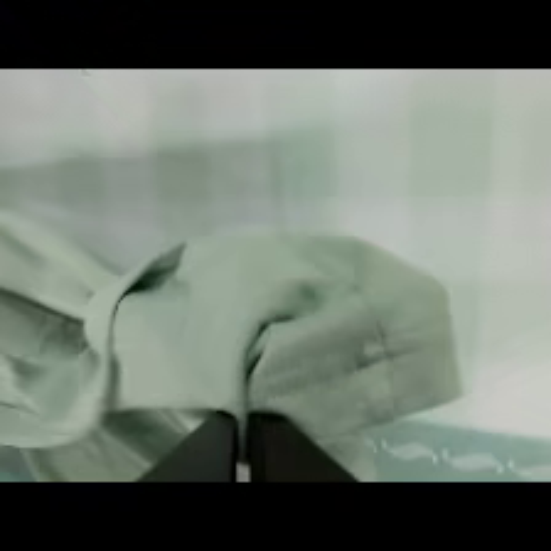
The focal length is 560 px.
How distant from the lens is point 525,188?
0.287m

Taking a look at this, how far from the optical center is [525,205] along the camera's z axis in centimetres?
29.0

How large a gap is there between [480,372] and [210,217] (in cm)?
18.8

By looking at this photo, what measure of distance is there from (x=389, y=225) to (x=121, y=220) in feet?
0.602

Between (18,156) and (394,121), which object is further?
(18,156)

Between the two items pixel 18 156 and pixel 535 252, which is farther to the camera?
pixel 18 156

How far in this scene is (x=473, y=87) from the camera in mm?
286

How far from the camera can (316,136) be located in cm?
32.4

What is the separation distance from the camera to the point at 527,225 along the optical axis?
29.1 centimetres

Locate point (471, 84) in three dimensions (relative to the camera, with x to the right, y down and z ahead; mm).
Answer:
(117, -112, 286)

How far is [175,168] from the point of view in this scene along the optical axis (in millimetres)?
367

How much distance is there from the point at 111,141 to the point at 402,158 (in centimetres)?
19.3

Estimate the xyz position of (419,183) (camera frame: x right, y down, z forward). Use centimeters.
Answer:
(9.8, -6.7, 30.8)

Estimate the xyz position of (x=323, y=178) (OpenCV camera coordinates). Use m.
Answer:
(0.049, -0.075, 0.329)

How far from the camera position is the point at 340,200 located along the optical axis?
32.8 centimetres

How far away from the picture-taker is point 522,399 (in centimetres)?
31.5

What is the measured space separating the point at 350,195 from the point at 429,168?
0.045 m

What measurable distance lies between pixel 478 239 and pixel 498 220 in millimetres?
14

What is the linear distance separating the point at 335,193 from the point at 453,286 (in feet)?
0.279

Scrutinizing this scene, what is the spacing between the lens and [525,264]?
297mm
